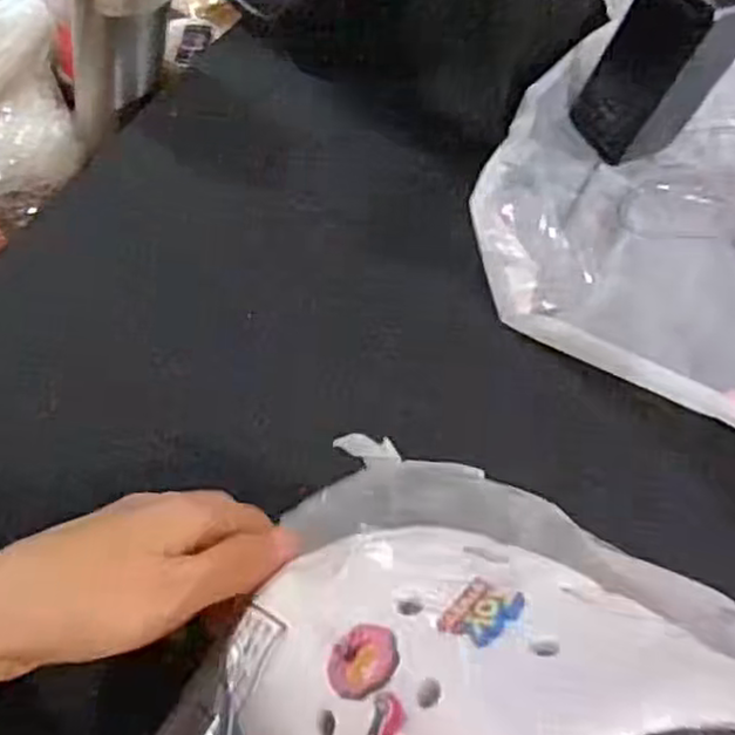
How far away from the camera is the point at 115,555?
0.973 feet

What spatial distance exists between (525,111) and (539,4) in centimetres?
11.4

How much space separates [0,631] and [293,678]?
0.100 meters

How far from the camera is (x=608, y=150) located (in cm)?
53.1

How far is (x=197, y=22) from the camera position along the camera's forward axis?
57.7 centimetres

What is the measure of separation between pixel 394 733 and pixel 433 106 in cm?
39.0

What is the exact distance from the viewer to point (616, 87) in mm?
506

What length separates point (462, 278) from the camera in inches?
20.19

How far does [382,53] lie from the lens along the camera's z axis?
0.520 metres

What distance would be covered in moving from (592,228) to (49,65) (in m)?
0.431

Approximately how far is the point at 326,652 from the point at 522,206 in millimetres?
307

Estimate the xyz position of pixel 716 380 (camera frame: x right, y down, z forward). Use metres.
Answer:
(0.186, 0.002, 0.469)

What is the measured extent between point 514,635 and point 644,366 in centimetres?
23.1

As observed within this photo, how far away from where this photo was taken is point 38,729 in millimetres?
661

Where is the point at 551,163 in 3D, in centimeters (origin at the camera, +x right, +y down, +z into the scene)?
(11.9, -13.9, 53.5)

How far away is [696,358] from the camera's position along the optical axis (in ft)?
1.562

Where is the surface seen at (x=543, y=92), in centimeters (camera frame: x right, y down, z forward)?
(11.7, -19.0, 54.0)

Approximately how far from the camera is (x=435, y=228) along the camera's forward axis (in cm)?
51.5
